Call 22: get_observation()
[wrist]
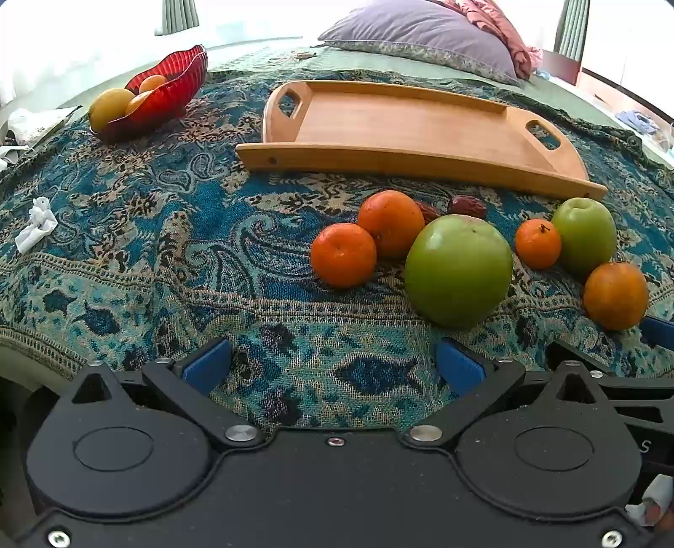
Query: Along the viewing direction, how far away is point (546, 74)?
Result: 992 millimeters
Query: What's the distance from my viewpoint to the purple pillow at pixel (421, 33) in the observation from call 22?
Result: 753 millimeters
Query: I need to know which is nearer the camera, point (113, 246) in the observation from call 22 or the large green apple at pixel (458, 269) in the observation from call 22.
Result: The large green apple at pixel (458, 269) in the observation from call 22
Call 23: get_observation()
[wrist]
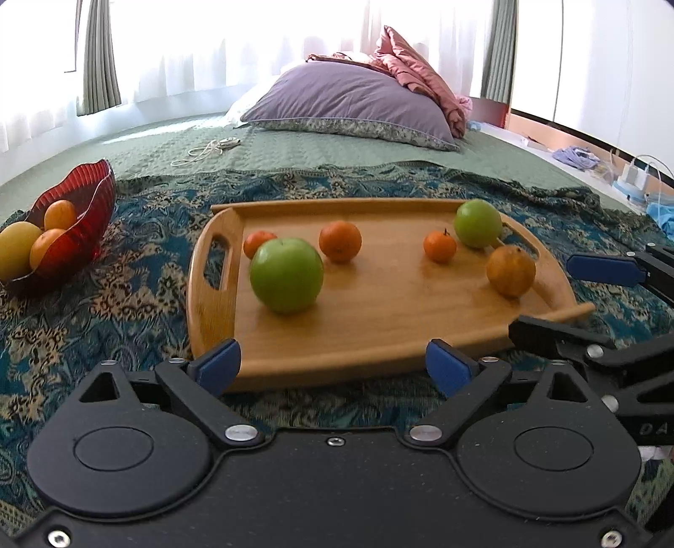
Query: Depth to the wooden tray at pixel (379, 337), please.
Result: 228 millimeters
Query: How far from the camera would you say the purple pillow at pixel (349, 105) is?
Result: 842 millimeters
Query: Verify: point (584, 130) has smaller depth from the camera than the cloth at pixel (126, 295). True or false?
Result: False
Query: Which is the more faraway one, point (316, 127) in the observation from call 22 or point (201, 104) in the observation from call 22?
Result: Point (201, 104) in the observation from call 22
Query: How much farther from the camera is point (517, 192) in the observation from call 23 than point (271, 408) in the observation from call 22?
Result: 384 millimeters
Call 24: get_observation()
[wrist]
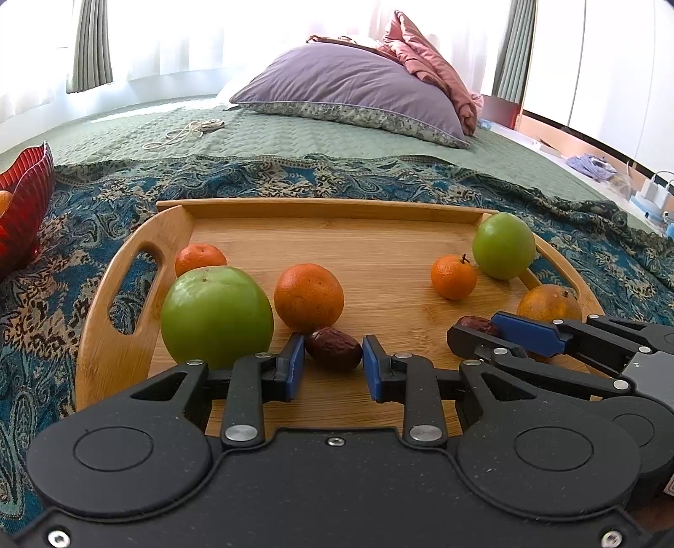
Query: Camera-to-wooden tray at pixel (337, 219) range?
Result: 295 millimeters
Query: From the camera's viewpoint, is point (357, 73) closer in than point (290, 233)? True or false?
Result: False
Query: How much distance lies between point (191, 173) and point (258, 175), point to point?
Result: 94 millimeters
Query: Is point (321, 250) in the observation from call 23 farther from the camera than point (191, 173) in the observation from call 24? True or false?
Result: False
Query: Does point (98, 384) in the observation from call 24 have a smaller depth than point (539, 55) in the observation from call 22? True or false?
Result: True
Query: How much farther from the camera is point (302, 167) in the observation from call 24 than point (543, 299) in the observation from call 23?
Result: 139 millimeters
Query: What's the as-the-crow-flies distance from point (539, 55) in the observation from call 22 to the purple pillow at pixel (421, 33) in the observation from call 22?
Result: 752 millimeters
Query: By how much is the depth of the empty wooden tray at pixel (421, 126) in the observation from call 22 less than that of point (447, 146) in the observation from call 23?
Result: 477 millimeters
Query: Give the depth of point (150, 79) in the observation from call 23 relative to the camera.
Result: 1176 millimeters
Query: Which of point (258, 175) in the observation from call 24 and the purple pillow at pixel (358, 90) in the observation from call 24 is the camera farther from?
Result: The purple pillow at pixel (358, 90) in the observation from call 24
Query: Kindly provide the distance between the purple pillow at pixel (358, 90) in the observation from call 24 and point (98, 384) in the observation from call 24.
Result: 827 millimeters
